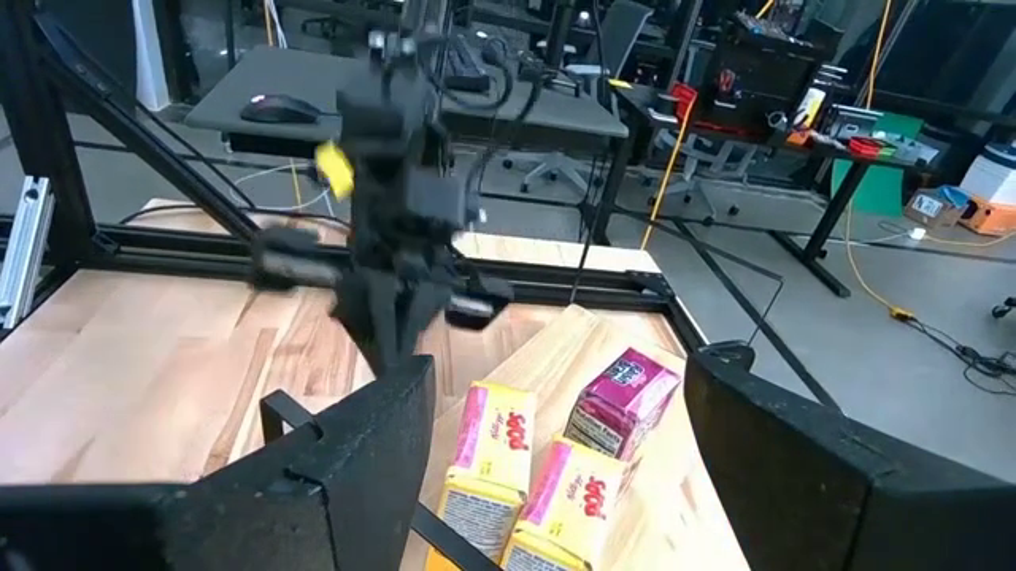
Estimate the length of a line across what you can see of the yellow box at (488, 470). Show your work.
Physical span: about 3.8 cm
Edges: (453, 461), (527, 480)
Span in the image = sqrt((527 - 453)^2 + (480 - 461)^2) = 76 px
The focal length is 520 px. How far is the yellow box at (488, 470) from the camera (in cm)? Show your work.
Depth = focal length * physical span / span in the image = 520 * 3.8 / 76 = 26.0 cm
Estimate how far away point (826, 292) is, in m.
2.952
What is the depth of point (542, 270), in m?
0.738
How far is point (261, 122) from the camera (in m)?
0.865
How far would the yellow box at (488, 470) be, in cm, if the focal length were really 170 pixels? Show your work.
Depth = focal length * physical span / span in the image = 170 * 3.8 / 76 = 8.5 cm
